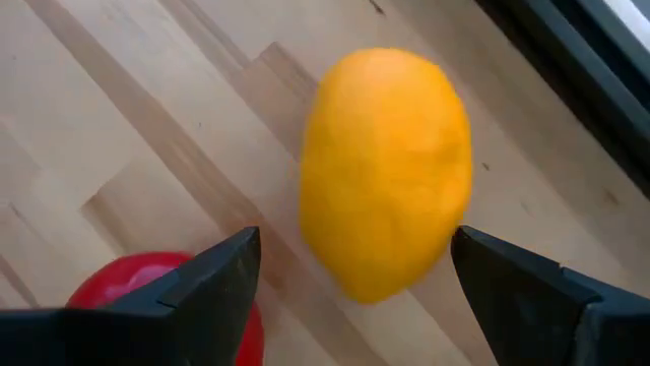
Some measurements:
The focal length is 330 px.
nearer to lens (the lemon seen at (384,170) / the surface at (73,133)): the lemon seen at (384,170)
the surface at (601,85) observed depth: 11.9 centimeters
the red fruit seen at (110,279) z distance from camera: 10.3 centimeters
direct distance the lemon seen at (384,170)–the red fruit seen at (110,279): 9.2 centimeters
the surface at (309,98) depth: 13.8 centimeters
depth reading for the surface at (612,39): 11.6 centimeters
